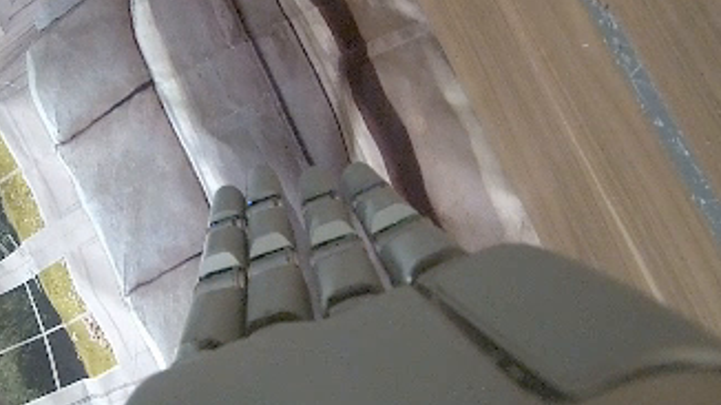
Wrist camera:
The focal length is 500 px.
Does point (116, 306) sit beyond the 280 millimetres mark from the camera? Yes
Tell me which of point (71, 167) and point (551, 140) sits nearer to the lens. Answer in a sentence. Comparing point (71, 167) with point (551, 140), the nearer to the camera is point (551, 140).
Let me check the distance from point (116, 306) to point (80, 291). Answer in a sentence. In the real scene, point (116, 306) and point (80, 291) are separated by 56 millimetres, point to point.
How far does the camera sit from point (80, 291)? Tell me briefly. The photo places point (80, 291) at a depth of 544 millimetres.
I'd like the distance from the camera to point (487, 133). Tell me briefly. Point (487, 133) lies at roughly 572 millimetres from the camera.
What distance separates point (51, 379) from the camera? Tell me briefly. Point (51, 379) sits 565 millimetres from the camera.
